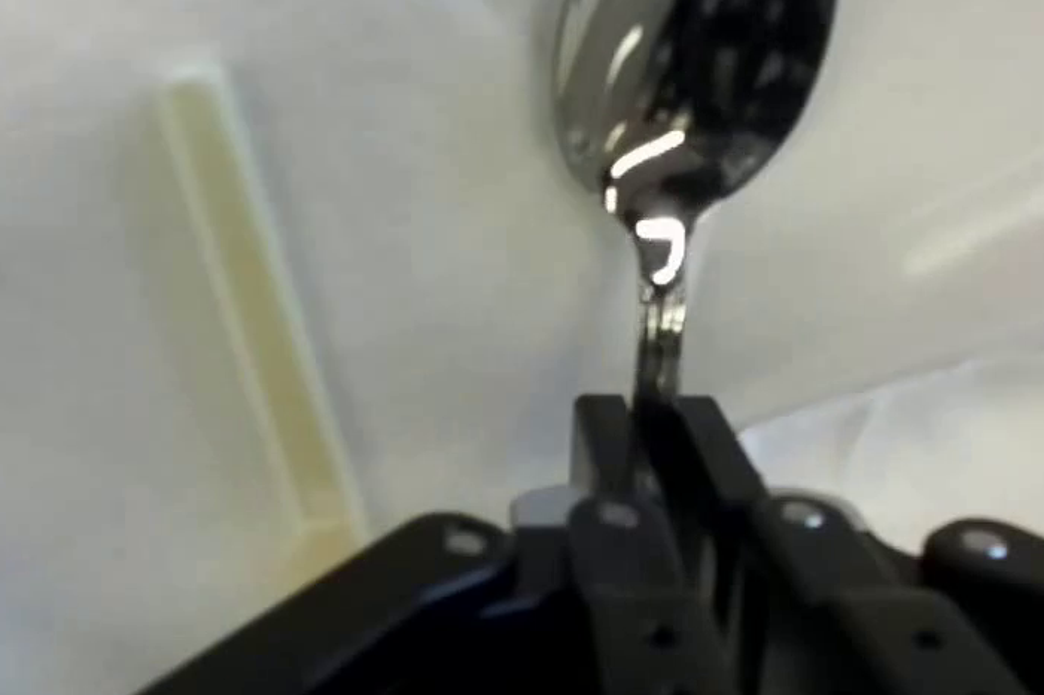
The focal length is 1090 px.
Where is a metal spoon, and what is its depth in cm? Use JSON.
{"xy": [696, 17], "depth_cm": 13.5}
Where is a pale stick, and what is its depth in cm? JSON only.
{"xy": [256, 298], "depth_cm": 16.0}
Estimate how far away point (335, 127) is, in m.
0.145
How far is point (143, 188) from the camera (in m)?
0.146
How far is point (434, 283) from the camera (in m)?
0.164
